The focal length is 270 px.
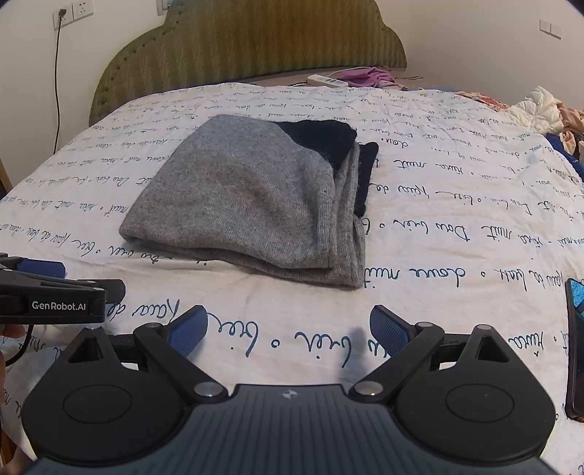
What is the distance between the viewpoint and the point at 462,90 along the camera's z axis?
4.668 ft

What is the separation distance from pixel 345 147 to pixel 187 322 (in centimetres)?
25.0

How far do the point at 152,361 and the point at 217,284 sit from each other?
0.421 feet

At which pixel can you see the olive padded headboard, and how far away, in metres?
[256, 40], 0.985 metres

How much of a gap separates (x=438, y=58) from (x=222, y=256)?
2178 millimetres

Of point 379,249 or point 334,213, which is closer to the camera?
point 334,213

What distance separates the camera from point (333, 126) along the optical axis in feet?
1.063

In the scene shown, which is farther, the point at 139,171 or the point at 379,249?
the point at 139,171

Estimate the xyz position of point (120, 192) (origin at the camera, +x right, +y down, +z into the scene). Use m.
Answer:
(-0.220, -0.067, 0.306)

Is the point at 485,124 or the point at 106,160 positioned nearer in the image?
the point at 106,160

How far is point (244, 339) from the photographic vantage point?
0.162 m

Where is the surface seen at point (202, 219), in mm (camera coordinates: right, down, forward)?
(-68, -19, 207)

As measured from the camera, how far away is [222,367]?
0.150m

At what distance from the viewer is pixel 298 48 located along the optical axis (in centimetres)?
112.7

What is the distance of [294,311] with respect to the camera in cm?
17.7

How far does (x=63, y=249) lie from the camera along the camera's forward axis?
0.754 feet

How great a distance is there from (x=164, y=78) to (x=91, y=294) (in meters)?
1.077

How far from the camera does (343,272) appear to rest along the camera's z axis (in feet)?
0.607
